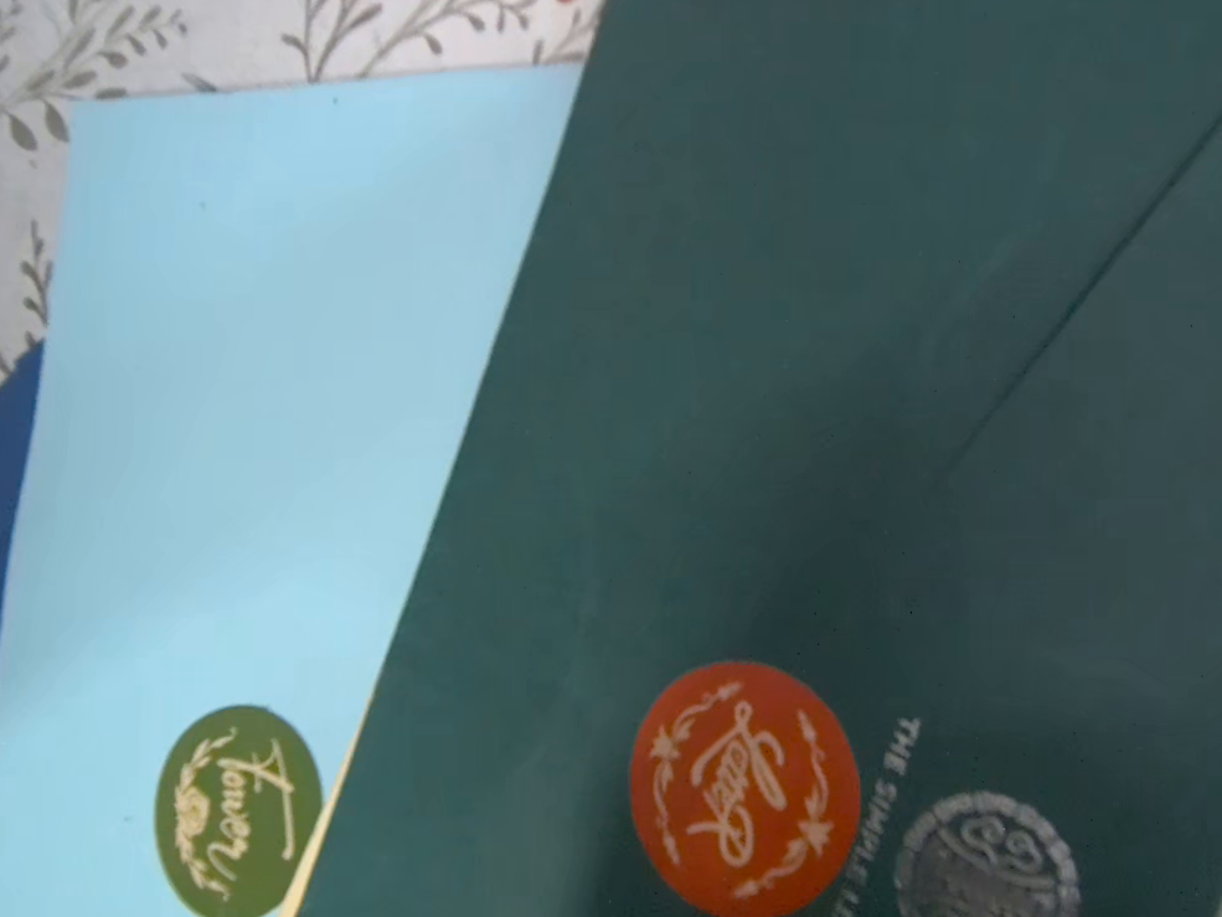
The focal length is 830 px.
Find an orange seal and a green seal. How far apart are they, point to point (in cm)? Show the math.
Orange seal: pixel (743, 791), depth ≈ 11.0 cm
Green seal: pixel (237, 813), depth ≈ 13.4 cm
Offset across the image ≈ 8.1 cm
Depth offset = 13.4 − 11.0 = 2.4 cm
Straight-line distance = √(offset across the image² + depth offset²) = √(8.1² + 2.4²) = 8.4 cm
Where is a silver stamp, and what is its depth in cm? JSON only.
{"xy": [985, 887], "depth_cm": 10.1}
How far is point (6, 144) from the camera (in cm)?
16.7
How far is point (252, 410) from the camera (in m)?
0.142
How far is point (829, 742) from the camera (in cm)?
10.7
